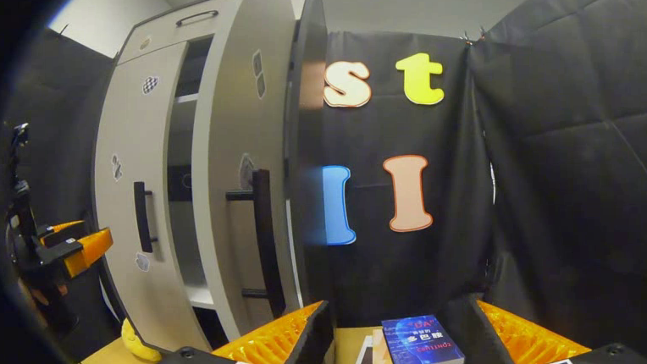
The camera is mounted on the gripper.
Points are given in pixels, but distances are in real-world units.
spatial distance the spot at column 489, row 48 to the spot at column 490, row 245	86 cm
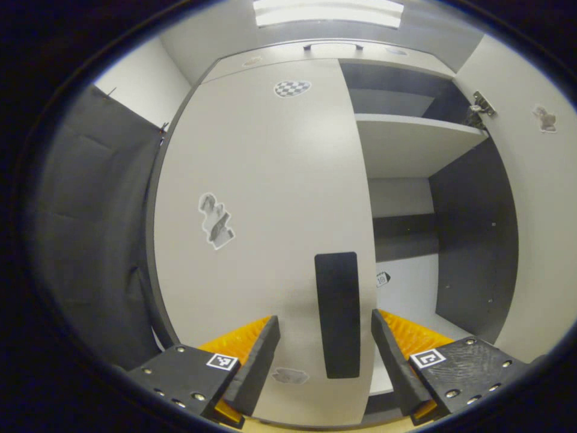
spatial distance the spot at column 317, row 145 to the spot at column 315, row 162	2 cm
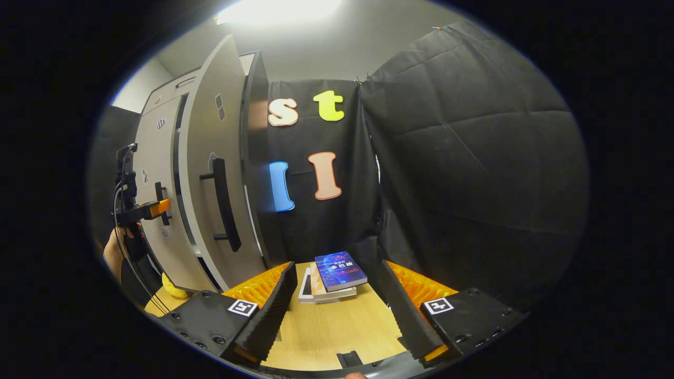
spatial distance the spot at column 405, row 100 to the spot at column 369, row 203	65 cm
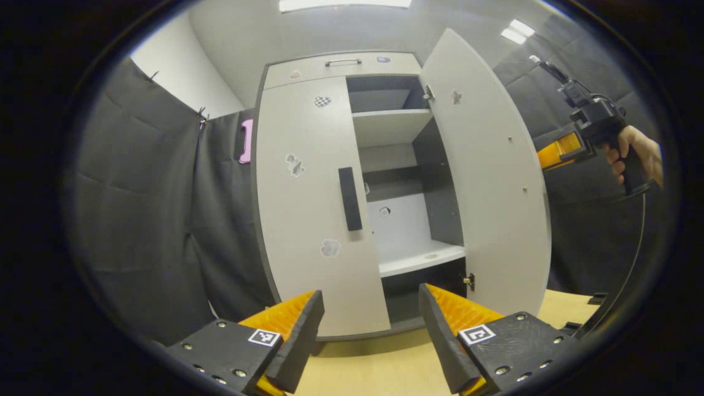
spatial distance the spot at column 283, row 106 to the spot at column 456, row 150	49 cm
